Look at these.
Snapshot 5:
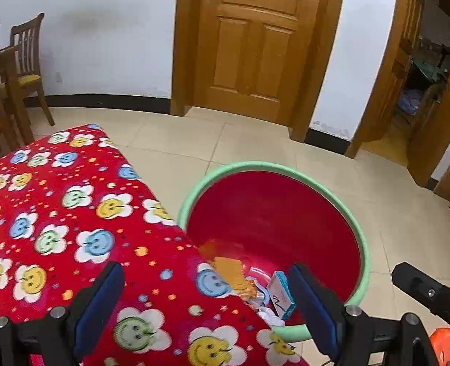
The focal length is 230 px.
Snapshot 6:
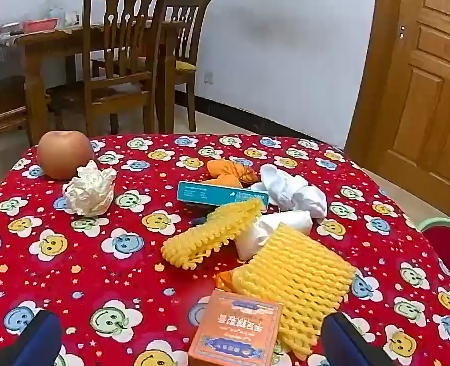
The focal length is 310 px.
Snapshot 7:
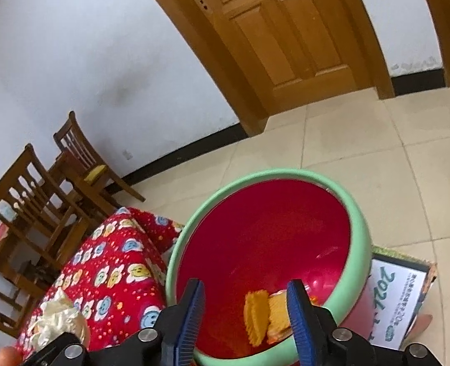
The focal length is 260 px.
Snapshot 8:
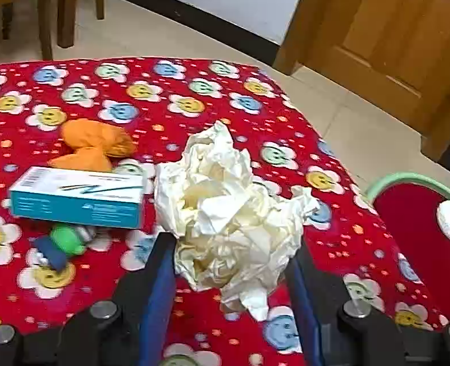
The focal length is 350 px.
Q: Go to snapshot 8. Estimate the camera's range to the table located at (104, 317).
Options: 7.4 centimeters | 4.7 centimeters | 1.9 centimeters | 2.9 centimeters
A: 7.4 centimeters
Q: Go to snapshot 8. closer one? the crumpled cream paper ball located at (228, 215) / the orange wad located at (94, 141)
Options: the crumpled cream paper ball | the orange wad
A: the crumpled cream paper ball
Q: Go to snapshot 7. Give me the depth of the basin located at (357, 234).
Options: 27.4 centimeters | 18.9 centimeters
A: 18.9 centimeters
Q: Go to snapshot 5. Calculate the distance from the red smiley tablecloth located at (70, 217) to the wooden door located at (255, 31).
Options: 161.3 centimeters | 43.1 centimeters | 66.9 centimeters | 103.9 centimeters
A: 161.3 centimeters
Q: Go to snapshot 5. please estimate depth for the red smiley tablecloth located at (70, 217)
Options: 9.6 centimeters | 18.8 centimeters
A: 18.8 centimeters
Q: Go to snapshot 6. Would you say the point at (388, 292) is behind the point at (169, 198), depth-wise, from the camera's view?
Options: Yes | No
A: No
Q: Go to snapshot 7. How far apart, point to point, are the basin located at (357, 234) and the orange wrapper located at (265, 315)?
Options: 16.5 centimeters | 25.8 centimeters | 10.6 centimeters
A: 25.8 centimeters
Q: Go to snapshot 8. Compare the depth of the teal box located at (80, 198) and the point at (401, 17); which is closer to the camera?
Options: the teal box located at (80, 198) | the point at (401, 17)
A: the teal box located at (80, 198)
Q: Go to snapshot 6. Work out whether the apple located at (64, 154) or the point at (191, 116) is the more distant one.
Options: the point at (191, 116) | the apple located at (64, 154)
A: the point at (191, 116)
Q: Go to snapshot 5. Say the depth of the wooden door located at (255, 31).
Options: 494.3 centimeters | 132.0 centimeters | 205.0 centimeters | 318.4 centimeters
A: 132.0 centimeters
